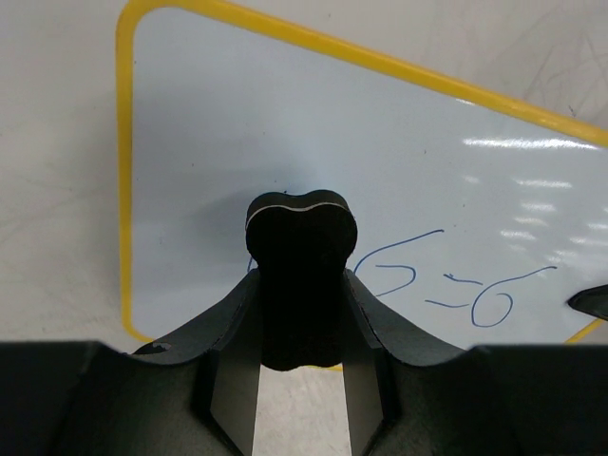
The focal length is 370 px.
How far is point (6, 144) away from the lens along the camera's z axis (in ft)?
0.793

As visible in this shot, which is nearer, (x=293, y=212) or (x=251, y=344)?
(x=251, y=344)

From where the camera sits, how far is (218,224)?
184mm

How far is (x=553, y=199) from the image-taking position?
0.613ft

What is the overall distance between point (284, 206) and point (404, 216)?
0.261ft

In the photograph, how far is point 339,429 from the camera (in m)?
0.305

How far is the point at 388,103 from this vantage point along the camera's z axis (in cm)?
15.1

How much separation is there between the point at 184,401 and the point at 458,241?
181mm

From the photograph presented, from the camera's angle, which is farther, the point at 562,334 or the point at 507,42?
the point at 507,42

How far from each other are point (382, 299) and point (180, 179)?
133mm

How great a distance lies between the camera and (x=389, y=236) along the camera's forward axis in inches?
7.70

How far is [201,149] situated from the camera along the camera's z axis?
16.0 cm

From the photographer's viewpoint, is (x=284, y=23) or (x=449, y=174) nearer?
(x=449, y=174)

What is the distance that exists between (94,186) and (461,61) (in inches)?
12.00

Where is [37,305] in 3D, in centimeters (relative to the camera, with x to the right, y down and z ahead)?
(-18.3, 4.9, 25.0)

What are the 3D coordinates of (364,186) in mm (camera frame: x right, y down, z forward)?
(27, -22, 171)

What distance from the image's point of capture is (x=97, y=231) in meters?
0.256

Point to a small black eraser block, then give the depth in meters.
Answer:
(300,275), 0.138 meters
